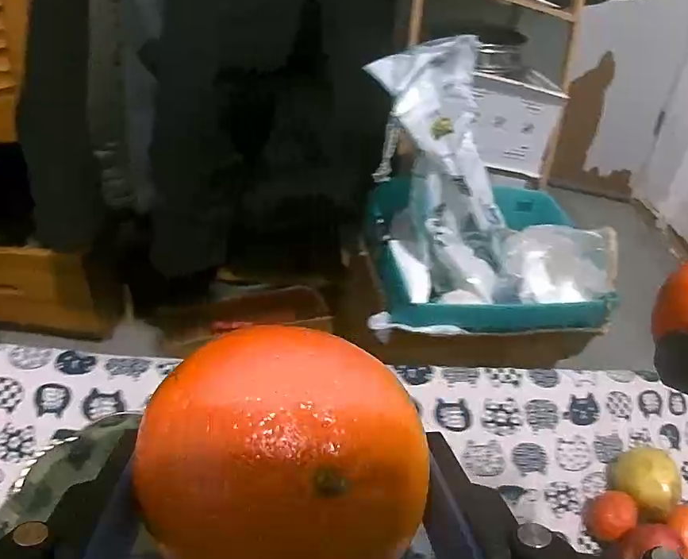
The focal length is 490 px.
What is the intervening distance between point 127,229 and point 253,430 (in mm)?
612

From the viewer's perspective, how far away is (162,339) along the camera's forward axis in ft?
2.651

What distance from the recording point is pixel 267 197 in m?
0.656

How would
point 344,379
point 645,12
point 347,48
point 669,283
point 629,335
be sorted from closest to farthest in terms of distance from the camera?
point 344,379, point 669,283, point 347,48, point 629,335, point 645,12

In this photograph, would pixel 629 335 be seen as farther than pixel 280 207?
Yes

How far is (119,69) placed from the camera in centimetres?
46.3

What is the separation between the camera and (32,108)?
0.485m

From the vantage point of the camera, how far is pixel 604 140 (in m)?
1.666

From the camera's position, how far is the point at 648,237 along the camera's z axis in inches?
64.42

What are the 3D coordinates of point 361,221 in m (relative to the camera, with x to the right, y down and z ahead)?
(0.025, -0.083, 0.691)

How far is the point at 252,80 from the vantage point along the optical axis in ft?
1.601

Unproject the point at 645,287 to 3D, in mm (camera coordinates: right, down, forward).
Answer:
(983, 8, 1362)

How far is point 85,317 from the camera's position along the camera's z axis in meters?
0.798

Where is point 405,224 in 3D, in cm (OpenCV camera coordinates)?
(8.8, -7.9, 69.6)

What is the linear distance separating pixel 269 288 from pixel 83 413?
523mm

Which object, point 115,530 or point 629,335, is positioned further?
point 629,335

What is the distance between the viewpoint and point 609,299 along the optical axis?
622 mm

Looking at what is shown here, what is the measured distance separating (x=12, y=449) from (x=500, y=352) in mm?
578

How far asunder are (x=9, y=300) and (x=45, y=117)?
44.4cm

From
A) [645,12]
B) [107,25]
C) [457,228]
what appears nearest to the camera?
[107,25]

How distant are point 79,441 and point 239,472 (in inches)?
12.42

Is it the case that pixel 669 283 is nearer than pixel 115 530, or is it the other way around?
pixel 115 530

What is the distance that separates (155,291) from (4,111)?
42.1cm
